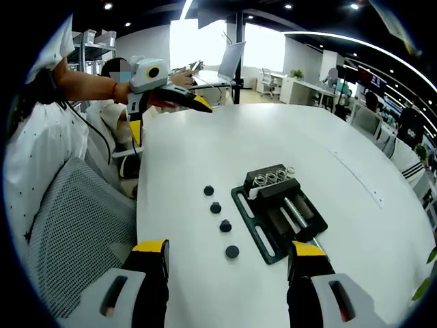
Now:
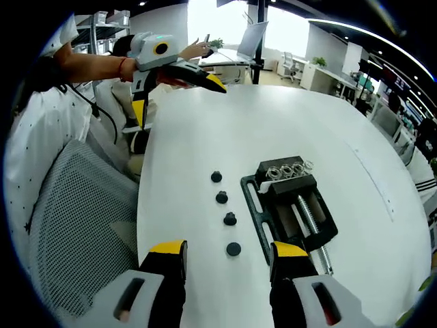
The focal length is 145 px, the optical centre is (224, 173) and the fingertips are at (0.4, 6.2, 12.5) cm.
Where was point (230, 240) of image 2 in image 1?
[228, 244]
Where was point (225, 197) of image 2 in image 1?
[219, 207]
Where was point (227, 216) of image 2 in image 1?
[223, 224]
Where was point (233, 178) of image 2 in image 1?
[224, 190]
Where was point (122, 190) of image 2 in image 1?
[121, 208]
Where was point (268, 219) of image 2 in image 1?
[260, 222]
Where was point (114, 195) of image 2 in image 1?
[113, 212]
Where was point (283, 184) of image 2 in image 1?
[270, 189]
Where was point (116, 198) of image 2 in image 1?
[115, 215]
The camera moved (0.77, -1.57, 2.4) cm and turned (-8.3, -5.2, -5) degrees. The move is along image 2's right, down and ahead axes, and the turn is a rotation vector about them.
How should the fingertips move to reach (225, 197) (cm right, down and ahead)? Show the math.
In image 1: (219, 207)
Lens distortion: small
Corrected for the turn = (219, 207) rotated by (8.3, 5.2, 5) degrees = (230, 185)
Shift in y = 185 - 197 = -12 px
Pixels from centre = 185 - 173 = 12 px
Depth = (focal length * move down - pixels from centre * move ahead) / shift = (145 * (-1.57) - 12 * 2.4) / (-12) = (-227.65 - 28.8) / (-12) = -256.45 / (-12) = 21.4 cm
Right of the camera = (x - centre x) * depth / focal length = (225 - 224) * 21.4 / 145 = 0.1 cm
Down from the camera = (y - centre y) * depth / focal length = (197 - 173) * 21.4 / 145 = 3.5 cm
From the fingertips = (right, down, depth) - fingertips = (0.1, 3.5, 21.4) - (0.4, 6.2, 12.5) = (-0.3, -2.7, 8.9) cm
Would the fingertips close on that exact spot? no
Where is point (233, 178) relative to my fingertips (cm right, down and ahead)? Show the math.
In image 1: (224, 190)
Lens distortion: small
Corrected for the turn = (224, 190) rotated by (8.3, 5.2, 5) degrees = (237, 169)
Shift in y = 169 - 178 = -9 px, too small to triangulate
Estimated depth ≈ 25.5 cm
Right of the camera ≈ 1.6 cm
Down from the camera ≈ 0.7 cm
From the fingertips = (right, down, depth) - fingertips = (1.6, 0.7, 25.5) - (0.4, 6.2, 12.5) = (1.2, -5.5, 13.0) cm
Would the fingertips close on that exact spot? no
